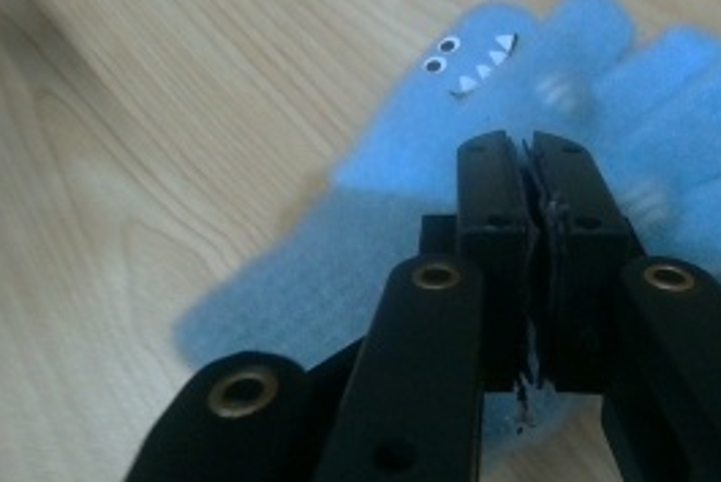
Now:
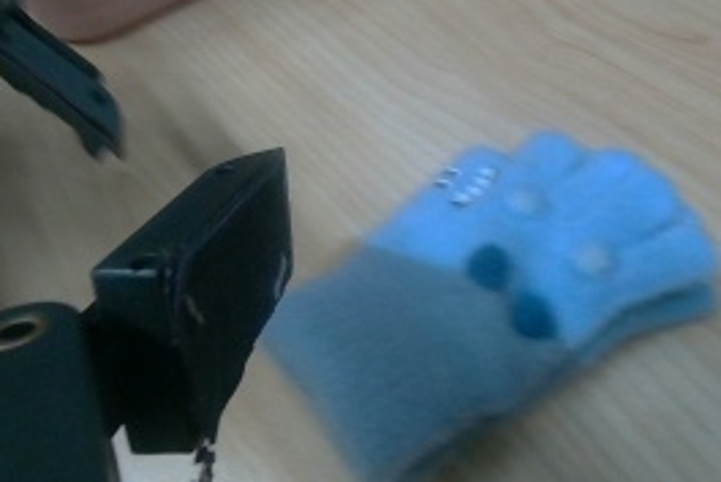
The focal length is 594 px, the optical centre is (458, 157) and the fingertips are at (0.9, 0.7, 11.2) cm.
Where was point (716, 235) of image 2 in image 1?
out of view
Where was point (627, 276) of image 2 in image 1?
[695, 236]
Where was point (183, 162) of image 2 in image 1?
[119, 75]
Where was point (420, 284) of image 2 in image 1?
[407, 238]
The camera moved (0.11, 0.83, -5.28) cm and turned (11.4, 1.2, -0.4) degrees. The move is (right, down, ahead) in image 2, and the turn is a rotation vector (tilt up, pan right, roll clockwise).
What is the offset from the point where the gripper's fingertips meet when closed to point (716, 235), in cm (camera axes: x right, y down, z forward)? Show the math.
In image 1: out of view, so can't triangulate
Estimated depth ~ 20.2 cm
Right of the camera = (x - centre x) * depth / focal length = (716 - 458) * 20.2 / 594 = 8.8 cm
Down from the camera = (y - centre y) * depth / focal length = (235 - 157) * 20.2 / 594 = 2.7 cm
From the fingertips = (right, down, depth) - fingertips = (8.8, 2.7, 20.2) - (0.9, 0.7, 11.2) = (7.9, 2.0, 9.0) cm
If I closed now, would that point be between the fingertips? no
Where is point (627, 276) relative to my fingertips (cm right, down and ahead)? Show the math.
In image 1: (695, 236)
Lens distortion: small
With the camera's turn undone = (695, 236) rotated by (-11.4, -1.2, 0.4) degrees = (691, 362)
Disparity in y = 362 - 276 = 86 px
Pixels from centre = 362 - 157 = 205 px
Depth = (focal length * move down - pixels from centre * move ahead) / disparity = (594 * 0.83 - 205 * (-5.28)) / 86 = (493.02 - (-1082.4)) / 86 = 1575.42 / 86 = 18.3 cm
Right of the camera = (x - centre x) * depth / focal length = (627 - 458) * 18.3 / 594 = 5.2 cm
Down from the camera = (y - centre y) * depth / focal length = (276 - 157) * 18.3 / 594 = 3.7 cm
From the fingertips = (right, down, depth) - fingertips = (5.2, 3.7, 18.3) - (0.9, 0.7, 11.2) = (4.3, 3.0, 7.1) cm
If I closed now, would that point be between the fingertips? no
